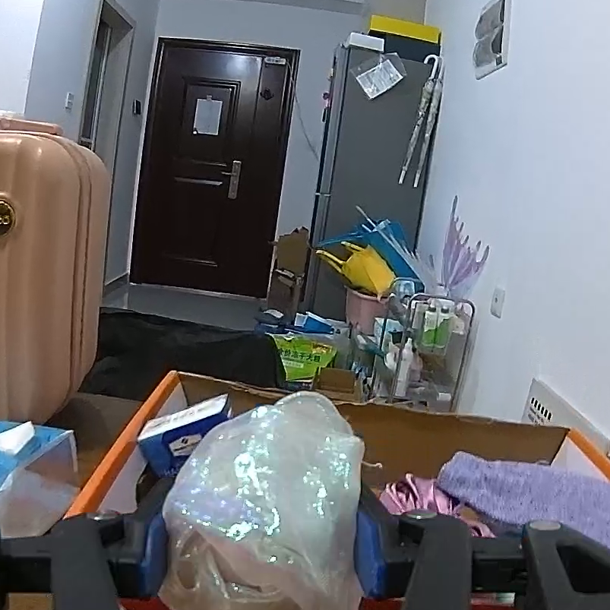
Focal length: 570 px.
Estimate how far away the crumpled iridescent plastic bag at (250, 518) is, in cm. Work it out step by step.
True size ≈ 4.2 cm
Opposite edges: (164, 517), (355, 520)
Apparent size = √((355 - 164)² + (520 - 517)²) = 191 px
Distance = focal length × true size / apparent size = 570 × 4.2 / 191 = 12.5 cm
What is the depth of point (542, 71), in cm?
146.1
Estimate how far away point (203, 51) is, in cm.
417.7
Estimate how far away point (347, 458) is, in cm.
12.9
